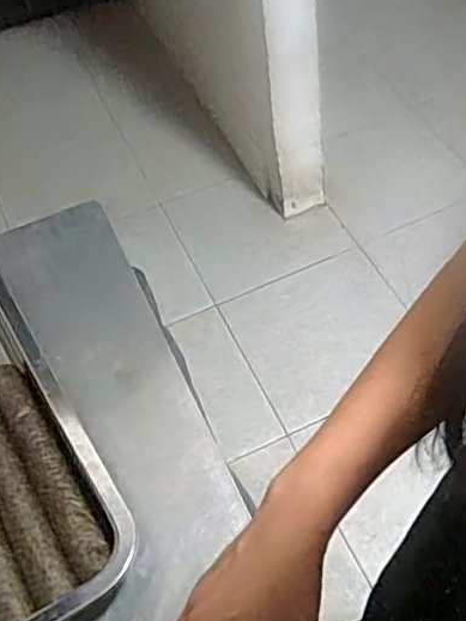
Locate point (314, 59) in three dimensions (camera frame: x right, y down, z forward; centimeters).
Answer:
(18.1, -54.3, 150.0)

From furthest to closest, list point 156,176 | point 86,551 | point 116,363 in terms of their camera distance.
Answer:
point 156,176 > point 116,363 > point 86,551

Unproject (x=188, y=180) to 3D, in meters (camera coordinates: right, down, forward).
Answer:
(-0.121, -0.373, 2.008)

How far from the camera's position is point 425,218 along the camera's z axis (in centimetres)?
170.7

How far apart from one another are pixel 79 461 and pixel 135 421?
6.8cm

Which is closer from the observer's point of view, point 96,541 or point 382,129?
point 96,541

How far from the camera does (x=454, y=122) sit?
1927mm

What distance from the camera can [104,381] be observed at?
0.580m

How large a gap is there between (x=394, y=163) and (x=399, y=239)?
11.46 inches

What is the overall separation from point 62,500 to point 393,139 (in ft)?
5.514

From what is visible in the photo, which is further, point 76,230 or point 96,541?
point 76,230

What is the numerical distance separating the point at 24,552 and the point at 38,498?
39 mm

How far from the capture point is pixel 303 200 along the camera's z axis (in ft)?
5.688

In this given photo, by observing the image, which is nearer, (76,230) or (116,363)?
(116,363)

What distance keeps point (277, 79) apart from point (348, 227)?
0.444m

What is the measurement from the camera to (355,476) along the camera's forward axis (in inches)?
15.08

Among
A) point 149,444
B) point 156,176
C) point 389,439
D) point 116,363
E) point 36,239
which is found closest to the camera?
point 389,439

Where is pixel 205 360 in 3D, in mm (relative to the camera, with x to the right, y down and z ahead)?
(-59, 117, 1566)

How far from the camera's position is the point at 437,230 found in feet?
5.478

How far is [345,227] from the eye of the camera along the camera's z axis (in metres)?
1.729

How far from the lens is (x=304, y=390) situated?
4.773ft

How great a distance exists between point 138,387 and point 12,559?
0.166m

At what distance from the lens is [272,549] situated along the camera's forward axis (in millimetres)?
377
